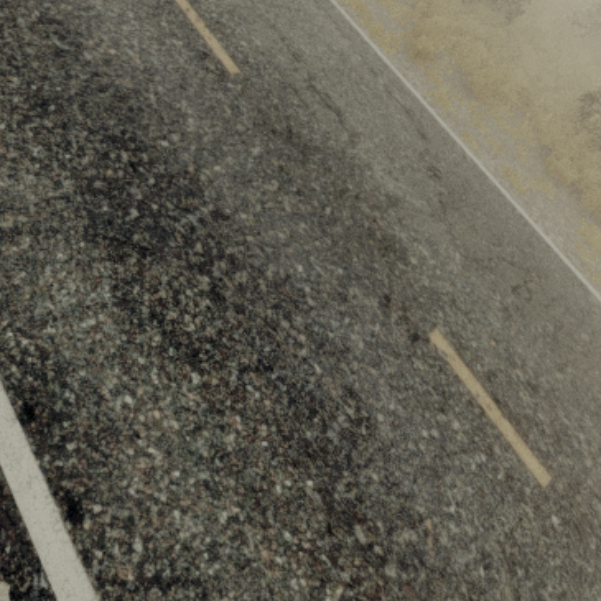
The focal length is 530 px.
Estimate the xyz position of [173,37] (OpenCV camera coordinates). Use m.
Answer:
(-1.59, -3.35, 6.42)

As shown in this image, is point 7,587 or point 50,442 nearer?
point 7,587

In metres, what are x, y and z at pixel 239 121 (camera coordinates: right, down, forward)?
(-0.70, -2.15, 6.09)

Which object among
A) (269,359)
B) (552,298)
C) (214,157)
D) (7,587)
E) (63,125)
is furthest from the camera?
(552,298)

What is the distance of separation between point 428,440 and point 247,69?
5017mm

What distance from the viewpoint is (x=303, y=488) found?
4.25 m

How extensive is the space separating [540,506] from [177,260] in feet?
13.1

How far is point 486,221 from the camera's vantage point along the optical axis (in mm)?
7303

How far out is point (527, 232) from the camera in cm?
770

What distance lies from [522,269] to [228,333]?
4444 millimetres

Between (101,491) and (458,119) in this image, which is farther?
(458,119)

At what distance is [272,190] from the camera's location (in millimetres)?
5714

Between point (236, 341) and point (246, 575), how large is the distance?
165cm

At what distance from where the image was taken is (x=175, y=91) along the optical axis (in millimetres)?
5906

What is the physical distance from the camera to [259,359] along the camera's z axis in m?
4.63

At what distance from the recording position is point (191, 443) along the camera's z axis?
4.11m

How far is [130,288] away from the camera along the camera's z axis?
4.51m

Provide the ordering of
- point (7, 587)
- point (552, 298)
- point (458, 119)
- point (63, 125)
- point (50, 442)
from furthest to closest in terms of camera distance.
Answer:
point (458, 119) > point (552, 298) > point (63, 125) > point (50, 442) > point (7, 587)

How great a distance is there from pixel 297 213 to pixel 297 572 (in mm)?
3262

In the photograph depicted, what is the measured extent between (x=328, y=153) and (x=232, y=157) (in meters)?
1.35

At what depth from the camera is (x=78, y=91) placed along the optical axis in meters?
5.34

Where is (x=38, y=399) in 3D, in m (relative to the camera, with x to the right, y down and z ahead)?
(-1.71, 0.61, 3.90)

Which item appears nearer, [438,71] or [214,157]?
[214,157]
